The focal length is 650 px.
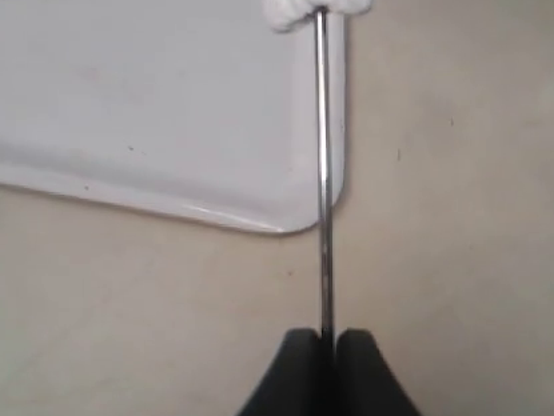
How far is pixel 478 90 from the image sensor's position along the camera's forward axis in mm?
301

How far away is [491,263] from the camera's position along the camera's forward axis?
0.263m

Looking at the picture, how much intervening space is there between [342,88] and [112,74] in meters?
0.089

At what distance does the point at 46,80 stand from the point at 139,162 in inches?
1.53

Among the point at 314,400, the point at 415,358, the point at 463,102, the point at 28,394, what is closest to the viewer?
the point at 314,400

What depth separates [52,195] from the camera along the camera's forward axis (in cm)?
20.6

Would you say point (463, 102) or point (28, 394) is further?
point (463, 102)

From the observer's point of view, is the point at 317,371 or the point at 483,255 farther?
the point at 483,255

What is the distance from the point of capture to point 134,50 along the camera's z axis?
0.235 meters

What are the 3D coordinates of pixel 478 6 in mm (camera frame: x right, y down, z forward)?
(102, -102, 327)

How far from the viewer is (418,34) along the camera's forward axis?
300mm

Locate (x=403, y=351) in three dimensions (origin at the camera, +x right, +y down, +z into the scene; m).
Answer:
(0.045, 0.051, 0.231)

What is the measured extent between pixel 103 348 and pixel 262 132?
3.76 inches

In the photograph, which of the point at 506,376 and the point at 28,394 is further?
the point at 506,376

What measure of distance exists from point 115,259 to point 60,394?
4.1 cm

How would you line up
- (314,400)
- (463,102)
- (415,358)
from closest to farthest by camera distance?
(314,400) → (415,358) → (463,102)

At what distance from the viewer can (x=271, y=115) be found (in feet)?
0.816

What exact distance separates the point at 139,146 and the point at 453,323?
0.131 m

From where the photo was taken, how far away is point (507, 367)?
24.6 cm

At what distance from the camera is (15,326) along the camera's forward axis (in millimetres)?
188

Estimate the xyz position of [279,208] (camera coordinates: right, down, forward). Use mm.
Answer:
(1, 0, 231)

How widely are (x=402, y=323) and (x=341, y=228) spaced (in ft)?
0.134

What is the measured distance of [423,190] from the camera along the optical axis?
0.864ft
